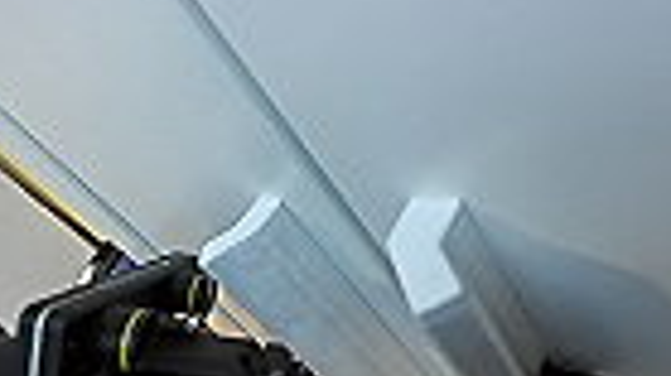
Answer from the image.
Depth order question: does point column 533, row 60 come after point column 330, row 161 going away from the camera? Answer yes or no. Answer: no
Can you tell how far point column 615, row 113 is from the camera? Roughly is fine. Answer: 60 mm
What's the camera's distance to point column 465, row 330? Roughly is fine. Answer: 80 mm
Please tell me the depth of point column 499, row 190 as seen from the camera. Roughly is fine. Answer: 83 mm
